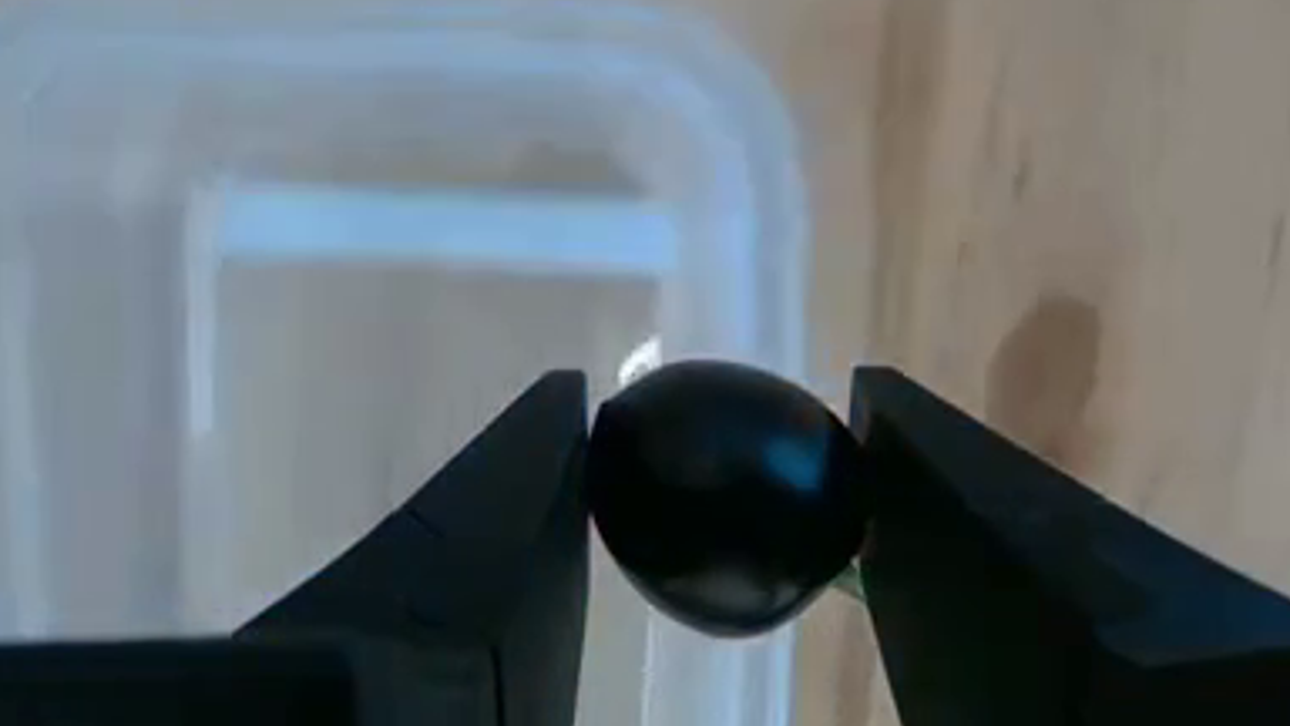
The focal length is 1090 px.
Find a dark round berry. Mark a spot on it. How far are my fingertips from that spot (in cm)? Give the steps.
Where the fingertips would meet: pixel (723, 422), depth: about 10.9 cm
Dark round berry: pixel (717, 502), depth: about 9.0 cm
Ahead = object depth - fingertip depth = 9.0 - 10.9 = -1.9 cm
Right of the fingertips: about -0.2 cm
Down from the fingertips: about 0.4 cm
Total distance = sqrt(ahead^2 + right^2 + down^2) = sqrt((-1.9)^2 + (-0.2)^2 + 0.4^2) = 2.0 cm
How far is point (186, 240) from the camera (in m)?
0.18
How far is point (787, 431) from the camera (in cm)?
9.2
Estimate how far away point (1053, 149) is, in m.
0.17
